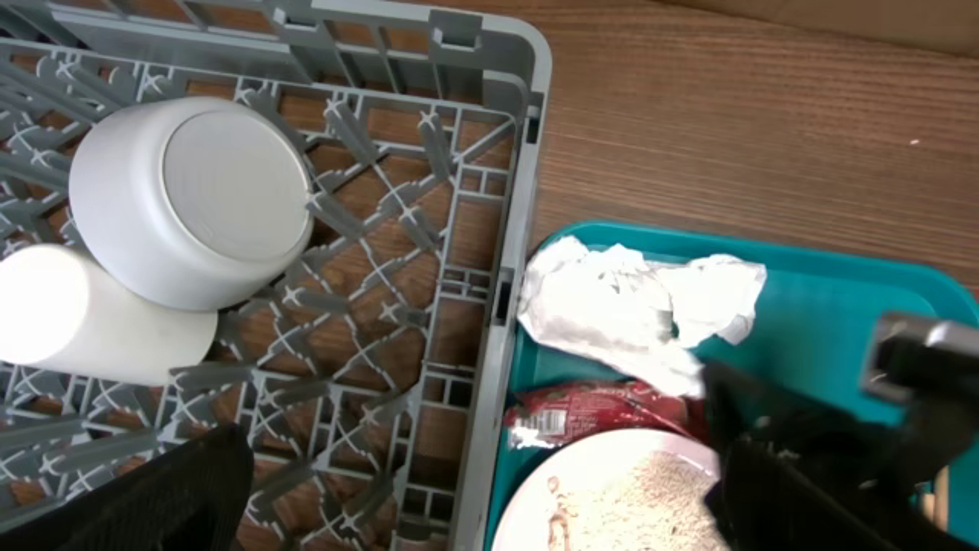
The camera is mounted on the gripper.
For the red wrapper at <566, 412>, what's the left/right correction for the gripper, in meters? Answer: right by 0.049
For the white cup at <188, 182>, what's the left/right correction for the gripper, in meters? Answer: left by 0.144
How far in front of the tool tip does the red wrapper at <566, 412> sit along the gripper's axis, ignoring sideways offset, in meters? Answer: 0.176
How far should I advance the hand so its fingertips are level with the white cup at <188, 182>, in meters? Answer: 0.160
Need the vertical delta between the gripper's pointing axis and the white cup at <188, 182> in end-effector coordinates. Measure in meters. Answer: up by 0.008
